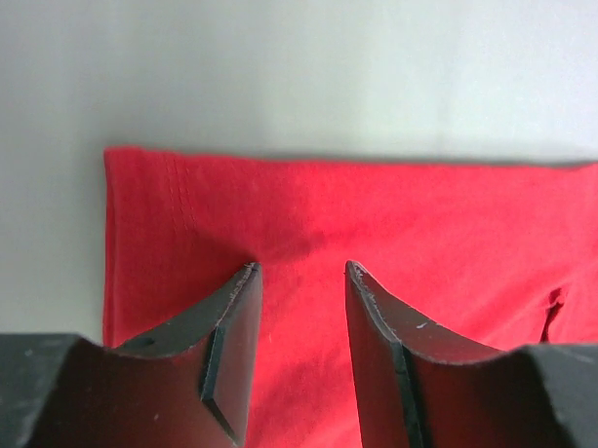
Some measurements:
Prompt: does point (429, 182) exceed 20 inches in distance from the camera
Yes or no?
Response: No

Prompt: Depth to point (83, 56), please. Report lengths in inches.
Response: 4.1 inches

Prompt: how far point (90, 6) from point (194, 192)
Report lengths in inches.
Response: 2.3 inches

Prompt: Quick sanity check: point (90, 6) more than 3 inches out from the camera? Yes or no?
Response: Yes

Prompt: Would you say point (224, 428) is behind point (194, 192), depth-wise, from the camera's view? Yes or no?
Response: No

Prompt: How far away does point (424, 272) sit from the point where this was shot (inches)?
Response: 8.3 inches

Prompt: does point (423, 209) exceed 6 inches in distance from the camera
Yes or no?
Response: Yes

